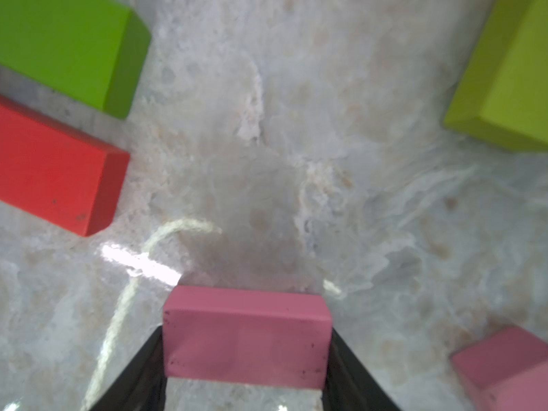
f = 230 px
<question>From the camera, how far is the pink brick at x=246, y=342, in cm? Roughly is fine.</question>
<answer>Maybe 8 cm.</answer>
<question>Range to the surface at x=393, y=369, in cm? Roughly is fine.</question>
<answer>I'd say 11 cm.</answer>
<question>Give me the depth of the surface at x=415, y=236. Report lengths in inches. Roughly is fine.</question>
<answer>The depth is 4 in.</answer>
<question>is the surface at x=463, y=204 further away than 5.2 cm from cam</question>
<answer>Yes</answer>
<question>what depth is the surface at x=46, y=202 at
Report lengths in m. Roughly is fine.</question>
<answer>It's roughly 0.07 m from the lens.</answer>
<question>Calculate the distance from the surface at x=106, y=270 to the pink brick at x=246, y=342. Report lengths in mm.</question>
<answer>roughly 64 mm</answer>
